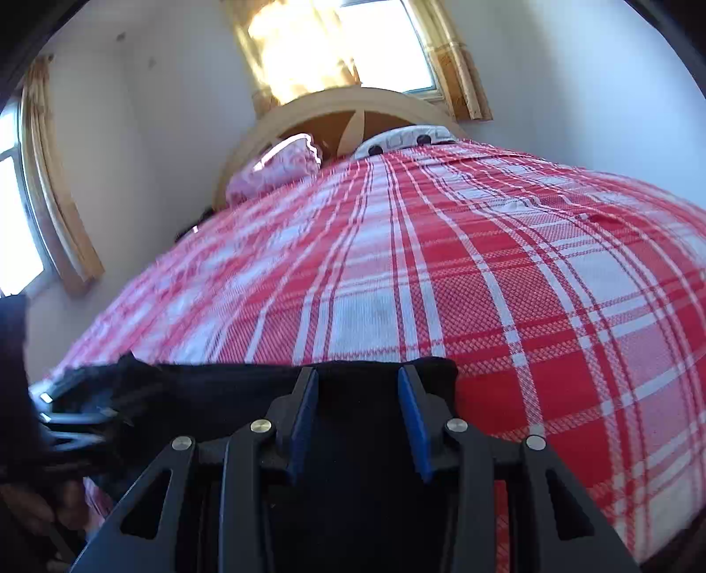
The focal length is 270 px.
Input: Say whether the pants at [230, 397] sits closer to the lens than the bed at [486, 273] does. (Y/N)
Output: Y.
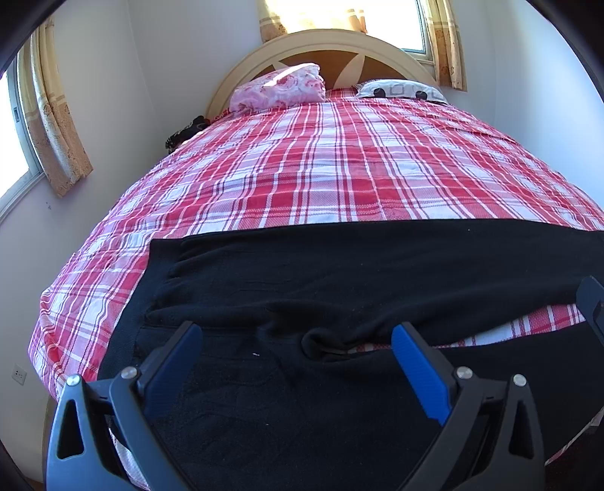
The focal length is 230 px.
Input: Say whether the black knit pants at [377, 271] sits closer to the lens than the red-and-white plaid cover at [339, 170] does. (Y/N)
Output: Y.
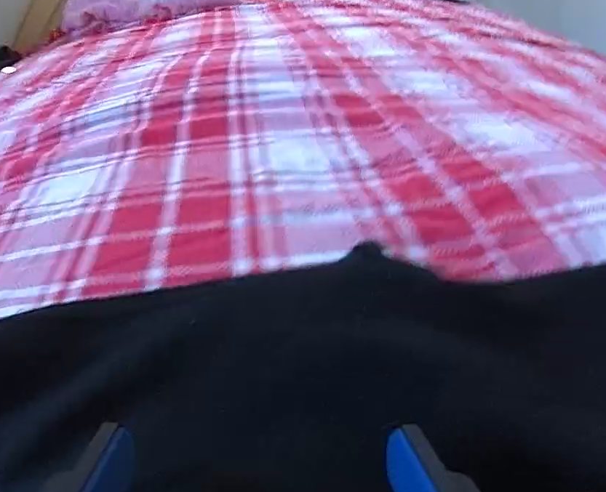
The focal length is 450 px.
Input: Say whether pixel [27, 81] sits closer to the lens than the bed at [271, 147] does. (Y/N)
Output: N.
